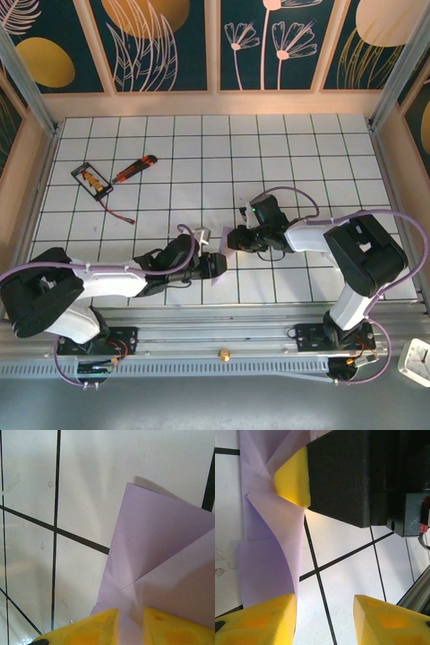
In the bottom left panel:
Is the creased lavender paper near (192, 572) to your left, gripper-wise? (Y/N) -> N
